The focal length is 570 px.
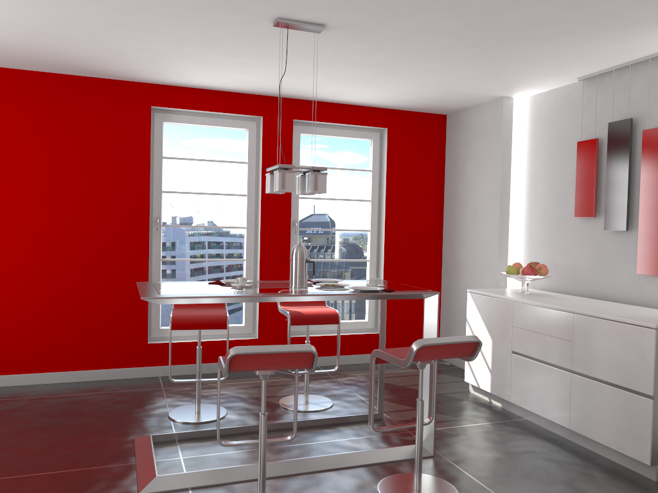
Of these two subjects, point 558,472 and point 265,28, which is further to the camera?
point 265,28

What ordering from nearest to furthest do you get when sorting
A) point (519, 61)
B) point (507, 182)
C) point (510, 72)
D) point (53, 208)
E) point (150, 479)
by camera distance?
point (150, 479) < point (519, 61) < point (510, 72) < point (53, 208) < point (507, 182)

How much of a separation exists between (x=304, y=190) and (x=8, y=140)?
8.96 feet

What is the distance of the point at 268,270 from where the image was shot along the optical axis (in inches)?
214

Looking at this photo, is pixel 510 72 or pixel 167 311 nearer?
pixel 510 72

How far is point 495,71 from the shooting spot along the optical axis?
14.3 ft

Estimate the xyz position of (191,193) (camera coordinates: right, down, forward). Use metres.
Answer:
(-1.27, -0.49, 5.27)

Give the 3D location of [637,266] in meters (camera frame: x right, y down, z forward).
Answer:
(2.15, 0.14, 3.97)

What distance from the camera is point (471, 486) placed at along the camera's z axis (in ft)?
10.0

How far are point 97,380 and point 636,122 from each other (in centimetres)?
474

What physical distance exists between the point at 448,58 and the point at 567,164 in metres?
1.44

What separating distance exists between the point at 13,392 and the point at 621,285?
187 inches

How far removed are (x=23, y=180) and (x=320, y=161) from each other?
8.69ft

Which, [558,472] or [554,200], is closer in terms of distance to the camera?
[558,472]

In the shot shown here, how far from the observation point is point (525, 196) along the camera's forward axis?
517 centimetres

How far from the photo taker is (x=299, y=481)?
3.07 m

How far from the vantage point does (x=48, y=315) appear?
479 cm

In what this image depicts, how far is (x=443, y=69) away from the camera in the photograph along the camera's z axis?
434 centimetres

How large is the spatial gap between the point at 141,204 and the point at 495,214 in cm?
319

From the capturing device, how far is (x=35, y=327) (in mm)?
4756

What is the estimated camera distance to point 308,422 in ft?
12.8

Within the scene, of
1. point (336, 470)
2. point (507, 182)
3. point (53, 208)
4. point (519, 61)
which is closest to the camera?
point (336, 470)

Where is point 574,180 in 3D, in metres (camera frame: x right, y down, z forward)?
(1.99, -0.53, 4.61)
